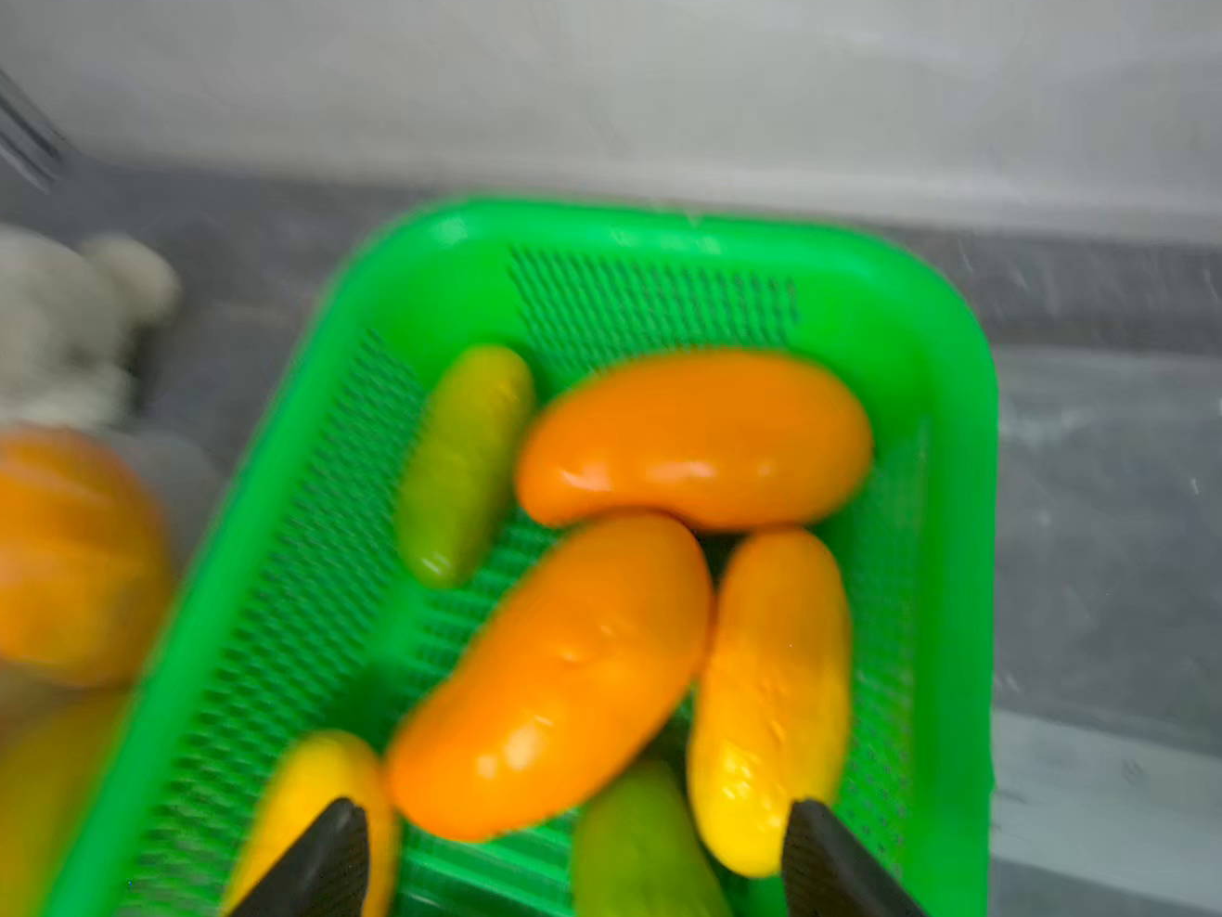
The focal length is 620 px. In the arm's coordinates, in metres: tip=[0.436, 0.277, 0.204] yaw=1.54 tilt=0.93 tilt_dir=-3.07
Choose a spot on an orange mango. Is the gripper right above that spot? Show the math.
Orange mango: pixel (554, 675)
Spot straight below the gripper: (645, 814)
Error right in the picture ≈ -0.029 m
Error up in the picture ≈ 0.041 m
Picture right, in the arm's axes = (cos(yaw), sin(yaw)) = (cos(1.54), sin(1.54)) = (0.031, 1.000)
Picture up, in the arm's axes = (-sin(yaw), cos(yaw)) = (-1.000, 0.031)
Move = error right × picture right + error up × picture up = -0.029 × (0.031, 1.000) + 0.041 × (-1.000, 0.031) = (-0.042, -0.028) m
Goal = tip + move = (0.436, 0.277) + (-0.042, -0.028) = (0.394, 0.249) m
Length of the move = √((-0.042)² + (-0.028)²) = 0.050 m
Lined up (within 0.02 m)? 0.050 ≥ 0.02, so no
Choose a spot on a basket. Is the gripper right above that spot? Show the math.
Basket: pixel (970, 491)
Spot straight below the gripper: (645, 814)
Error right in the picture ≈ 0.107 m
Error up in the picture ≈ 0.084 m
Picture right, in the arm's axes = (cos(yaw), sin(yaw)) = (cos(1.54), sin(1.54)) = (0.031, 1.000)
Picture up, in the arm's axes = (-sin(yaw), cos(yaw)) = (-1.000, 0.031)
Move = error right × picture right + error up × picture up = 0.107 × (0.031, 1.000) + 0.084 × (-1.000, 0.031) = (-0.081, 0.110) m
Goal = tip + move = (0.436, 0.277) + (-0.081, 0.110) = (0.355, 0.387) m
Length of the move = √((-0.081)² + 0.110²) = 0.137 m
Lined up (within 0.02 m)? 0.137 ≥ 0.02, so no
